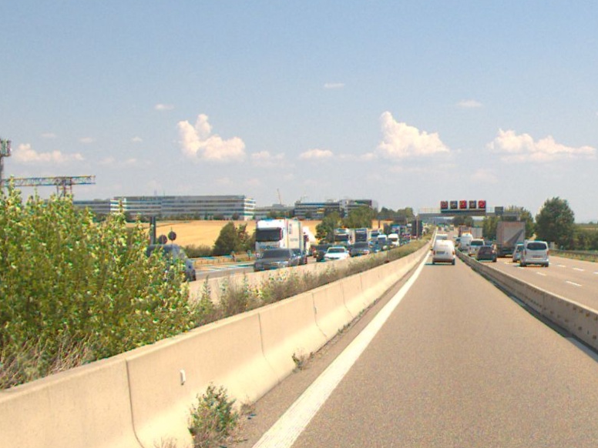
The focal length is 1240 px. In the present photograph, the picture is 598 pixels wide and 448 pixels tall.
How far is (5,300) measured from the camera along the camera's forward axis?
30.2 feet

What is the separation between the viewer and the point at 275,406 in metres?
12.4

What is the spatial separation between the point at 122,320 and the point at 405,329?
566 inches

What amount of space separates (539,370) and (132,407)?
8509mm

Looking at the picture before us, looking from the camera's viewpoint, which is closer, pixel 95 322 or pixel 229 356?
pixel 95 322

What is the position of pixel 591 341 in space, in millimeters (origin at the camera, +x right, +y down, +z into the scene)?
(4667, 1795, 19548)

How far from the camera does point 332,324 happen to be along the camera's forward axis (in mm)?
21810

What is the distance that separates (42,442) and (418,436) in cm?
441

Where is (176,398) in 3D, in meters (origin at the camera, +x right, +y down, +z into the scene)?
(-0.91, 1.25, 9.56)

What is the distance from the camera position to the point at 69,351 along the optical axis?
9.15 m

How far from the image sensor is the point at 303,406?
1235 centimetres

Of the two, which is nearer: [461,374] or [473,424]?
[473,424]

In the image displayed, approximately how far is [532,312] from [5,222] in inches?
835

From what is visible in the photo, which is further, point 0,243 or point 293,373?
point 293,373

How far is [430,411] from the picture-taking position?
1180 centimetres

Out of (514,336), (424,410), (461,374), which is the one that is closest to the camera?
(424,410)

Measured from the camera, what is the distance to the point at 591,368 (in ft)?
52.3

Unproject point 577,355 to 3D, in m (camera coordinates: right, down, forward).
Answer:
(4.08, 1.84, 17.93)

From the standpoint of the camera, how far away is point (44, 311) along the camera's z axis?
30.8 ft

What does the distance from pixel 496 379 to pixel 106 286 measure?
21.2 feet

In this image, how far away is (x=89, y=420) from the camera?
723cm

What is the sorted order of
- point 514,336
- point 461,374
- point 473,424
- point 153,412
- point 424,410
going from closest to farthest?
point 153,412
point 473,424
point 424,410
point 461,374
point 514,336

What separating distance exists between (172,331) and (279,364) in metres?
4.45
